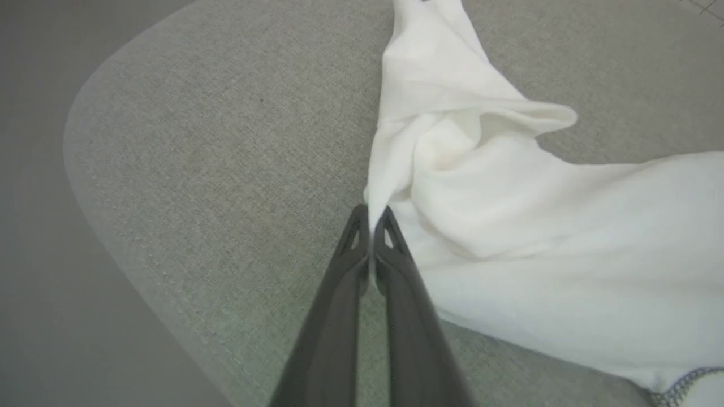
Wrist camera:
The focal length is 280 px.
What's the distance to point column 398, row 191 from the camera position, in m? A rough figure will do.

approximately 0.12 m

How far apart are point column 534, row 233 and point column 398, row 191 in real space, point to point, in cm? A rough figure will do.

approximately 6 cm

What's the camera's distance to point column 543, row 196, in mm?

approximately 121 mm

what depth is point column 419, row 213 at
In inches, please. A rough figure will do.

approximately 5 in

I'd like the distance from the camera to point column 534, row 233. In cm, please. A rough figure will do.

approximately 12 cm

